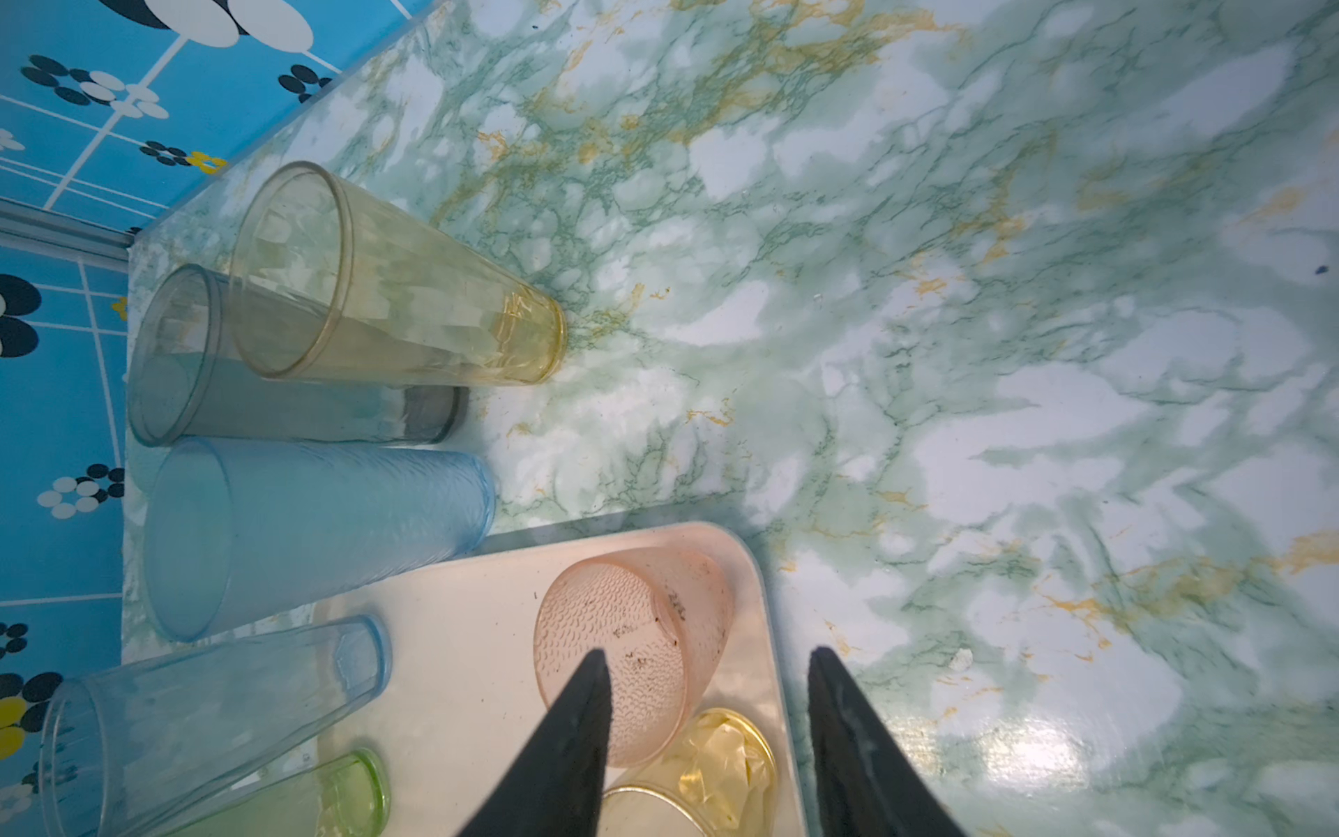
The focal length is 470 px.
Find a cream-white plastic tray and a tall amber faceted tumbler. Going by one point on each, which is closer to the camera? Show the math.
Cream-white plastic tray: at (448, 725), depth: about 32.2 cm
Tall amber faceted tumbler: at (360, 298), depth: about 18.5 cm
Comparison: 18.5 < 32.2
Closer to the camera: tall amber faceted tumbler
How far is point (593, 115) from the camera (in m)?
0.310
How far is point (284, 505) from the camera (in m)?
0.211
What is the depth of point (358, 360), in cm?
19.8
